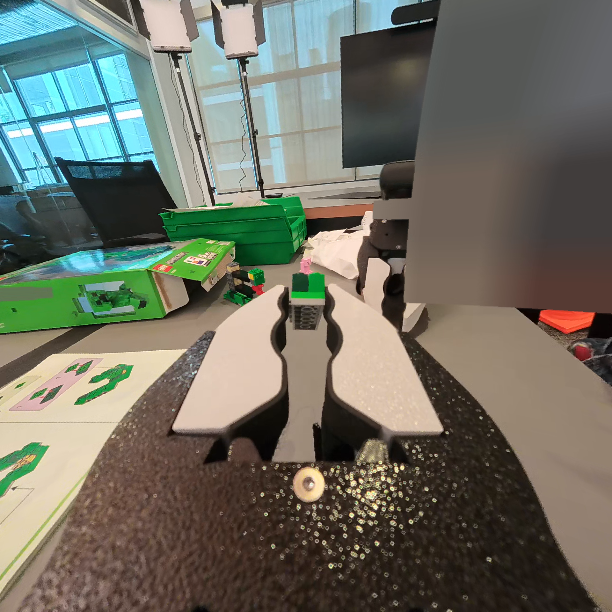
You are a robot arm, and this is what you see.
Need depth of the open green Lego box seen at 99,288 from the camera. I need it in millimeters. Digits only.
356
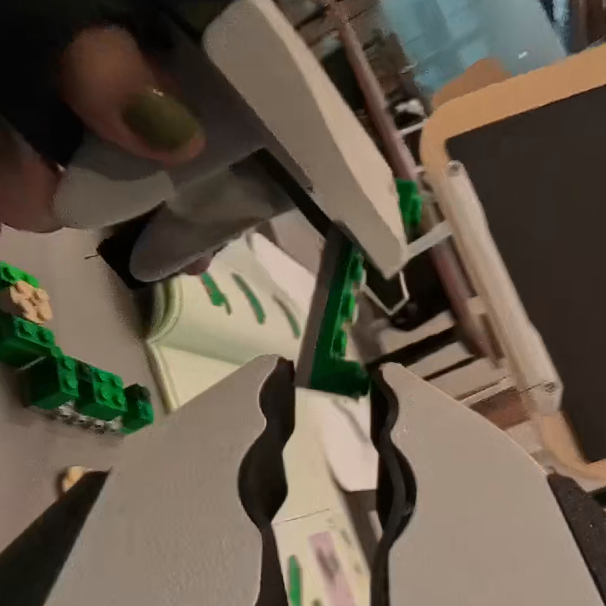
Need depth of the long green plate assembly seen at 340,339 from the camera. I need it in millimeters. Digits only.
134
